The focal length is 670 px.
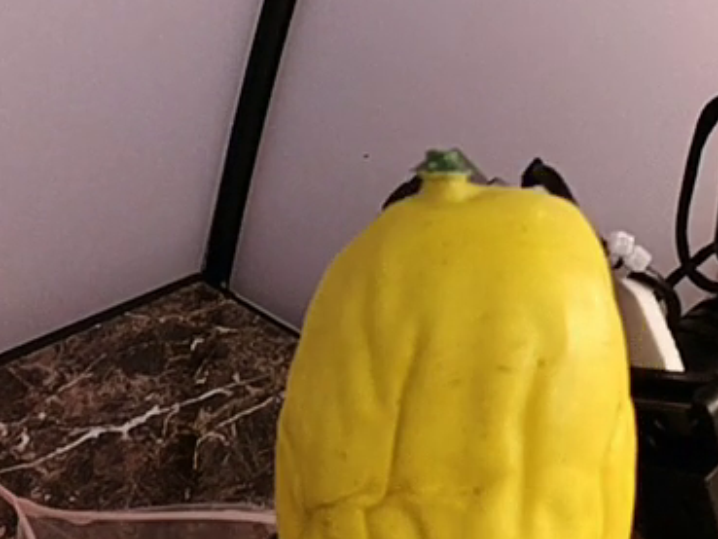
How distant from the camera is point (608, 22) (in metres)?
0.62

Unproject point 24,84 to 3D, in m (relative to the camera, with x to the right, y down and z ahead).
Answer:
(-0.315, -0.162, 0.552)

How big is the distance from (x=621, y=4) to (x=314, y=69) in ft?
1.26

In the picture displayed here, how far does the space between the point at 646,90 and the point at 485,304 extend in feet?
2.10

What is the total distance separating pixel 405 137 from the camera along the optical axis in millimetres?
771

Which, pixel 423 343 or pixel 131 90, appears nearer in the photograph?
pixel 423 343

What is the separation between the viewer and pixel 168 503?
53.9cm

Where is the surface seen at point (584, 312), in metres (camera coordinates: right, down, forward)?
(0.025, 0.005, 0.071)

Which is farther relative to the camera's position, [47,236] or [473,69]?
[473,69]

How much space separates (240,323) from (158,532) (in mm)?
345

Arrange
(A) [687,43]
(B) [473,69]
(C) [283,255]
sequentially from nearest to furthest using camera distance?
(A) [687,43] < (B) [473,69] < (C) [283,255]

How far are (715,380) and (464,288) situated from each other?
120 mm

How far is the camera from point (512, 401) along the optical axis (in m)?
0.07

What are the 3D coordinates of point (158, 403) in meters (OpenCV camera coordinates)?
(-0.203, 0.136, 0.648)

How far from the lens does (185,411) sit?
0.65 m

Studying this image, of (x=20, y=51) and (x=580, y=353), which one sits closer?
(x=580, y=353)

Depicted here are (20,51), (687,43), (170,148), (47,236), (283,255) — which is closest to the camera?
(20,51)

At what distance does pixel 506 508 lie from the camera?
67mm

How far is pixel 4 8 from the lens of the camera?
49.6 cm

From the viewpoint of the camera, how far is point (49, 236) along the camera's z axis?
0.66 metres

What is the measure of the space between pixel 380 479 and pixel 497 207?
0.03 metres

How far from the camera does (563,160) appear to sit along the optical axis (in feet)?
2.24

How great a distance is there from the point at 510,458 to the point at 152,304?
0.78m
